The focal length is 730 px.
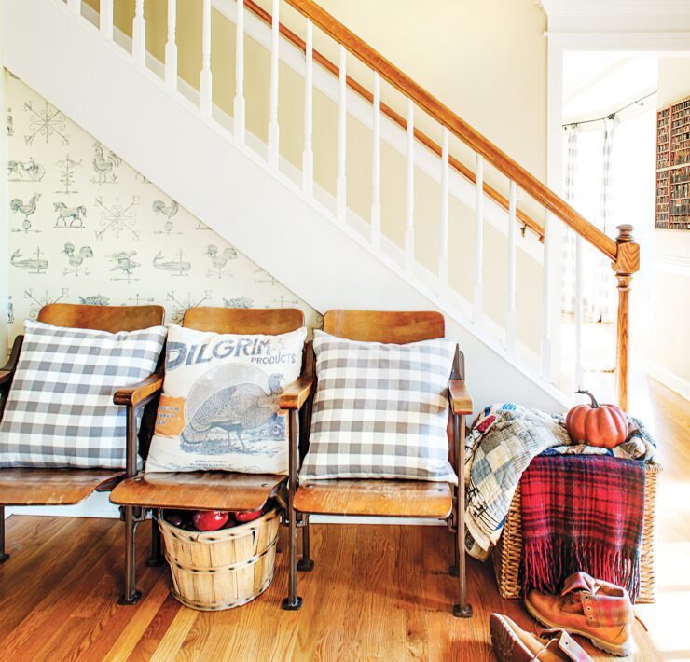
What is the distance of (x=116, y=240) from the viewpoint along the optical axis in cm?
287

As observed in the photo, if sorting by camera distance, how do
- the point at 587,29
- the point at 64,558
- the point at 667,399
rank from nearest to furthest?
1. the point at 64,558
2. the point at 587,29
3. the point at 667,399

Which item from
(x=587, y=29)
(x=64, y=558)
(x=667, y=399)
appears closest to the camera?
(x=64, y=558)

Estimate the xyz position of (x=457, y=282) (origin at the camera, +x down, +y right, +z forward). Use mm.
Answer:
(-285, 653, 4234)

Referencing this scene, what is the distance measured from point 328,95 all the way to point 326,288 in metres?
1.58

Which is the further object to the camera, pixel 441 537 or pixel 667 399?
pixel 667 399

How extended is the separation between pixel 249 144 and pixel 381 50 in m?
1.12

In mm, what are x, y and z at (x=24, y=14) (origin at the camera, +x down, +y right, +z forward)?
(-1198, -1212, 2756)

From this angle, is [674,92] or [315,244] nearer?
[315,244]

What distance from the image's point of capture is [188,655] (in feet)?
6.67

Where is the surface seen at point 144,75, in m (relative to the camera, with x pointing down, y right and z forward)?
(-0.96, -0.75, 2.73)

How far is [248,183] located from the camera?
9.00 ft

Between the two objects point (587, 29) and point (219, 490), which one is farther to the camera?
point (587, 29)

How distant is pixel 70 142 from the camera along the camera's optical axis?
282 cm

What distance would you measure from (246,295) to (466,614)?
141cm

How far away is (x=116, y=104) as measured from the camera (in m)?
2.75

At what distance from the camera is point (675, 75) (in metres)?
5.28

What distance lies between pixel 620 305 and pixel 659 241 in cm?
355

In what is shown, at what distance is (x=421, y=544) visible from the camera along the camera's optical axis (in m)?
2.78

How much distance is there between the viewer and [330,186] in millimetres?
4078

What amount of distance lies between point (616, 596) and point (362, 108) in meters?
2.75

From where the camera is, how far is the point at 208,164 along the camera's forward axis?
2.75 m

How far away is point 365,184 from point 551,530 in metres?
2.40
